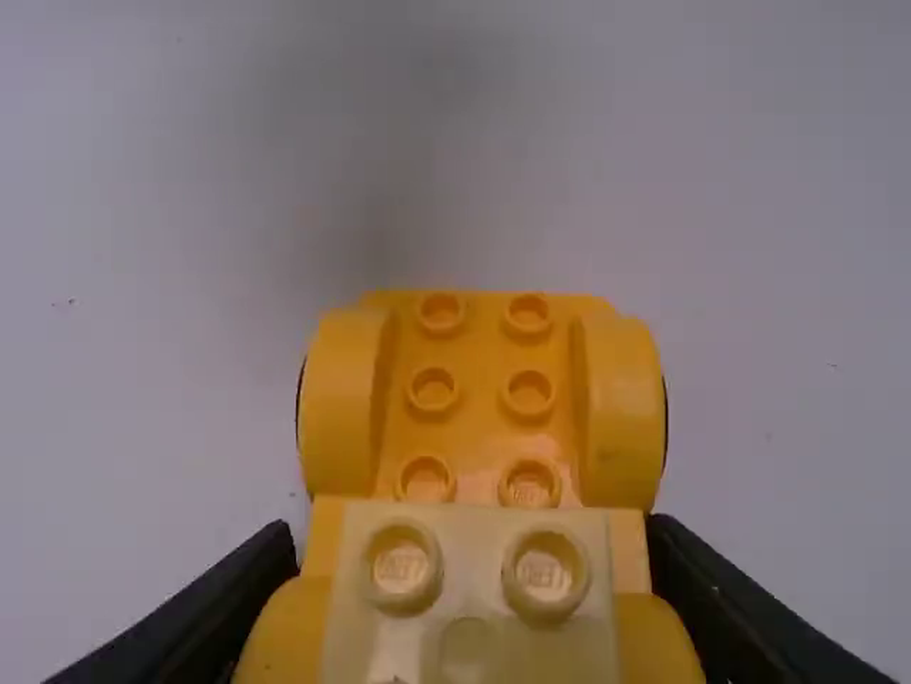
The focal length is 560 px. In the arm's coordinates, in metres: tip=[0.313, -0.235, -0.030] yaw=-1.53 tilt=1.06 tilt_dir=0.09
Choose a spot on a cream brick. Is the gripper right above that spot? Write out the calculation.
Cream brick: pixel (463, 646)
Where the gripper would land: (470, 549)
Error right in the image: about 0.001 m
Error up in the image: about -0.017 m
Image right, in the arm's axes = (cos(yaw), sin(yaw)) = (cos(-1.53), sin(-1.53)) = (0.041, -0.999)
Image up, in the arm's axes = (-sin(yaw), cos(yaw)) = (0.999, 0.041)
Move = error right * image right + error up * image up = 0.001 * (0.041, -0.999) + (-0.017) * (0.999, 0.041) = (-0.017, -0.002) m
Target = tip + move = (0.313, -0.235) + (-0.017, -0.002) = (0.296, -0.237) m
Distance to move = sqrt((-0.017)^2 + (-0.002)^2) = 0.017 m
Lined up (within 0.02 m)? 0.017 < 0.02, so yes
